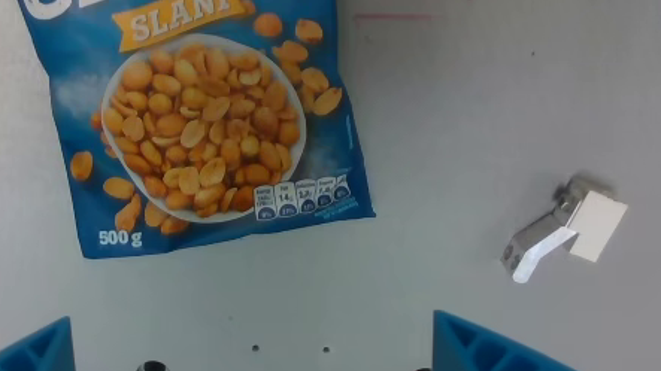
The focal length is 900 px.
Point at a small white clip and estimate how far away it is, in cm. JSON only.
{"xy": [564, 230], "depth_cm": 40.6}
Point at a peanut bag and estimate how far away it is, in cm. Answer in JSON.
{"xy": [196, 85], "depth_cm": 36.3}
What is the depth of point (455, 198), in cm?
41.7
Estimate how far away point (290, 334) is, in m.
0.443
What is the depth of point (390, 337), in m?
0.444
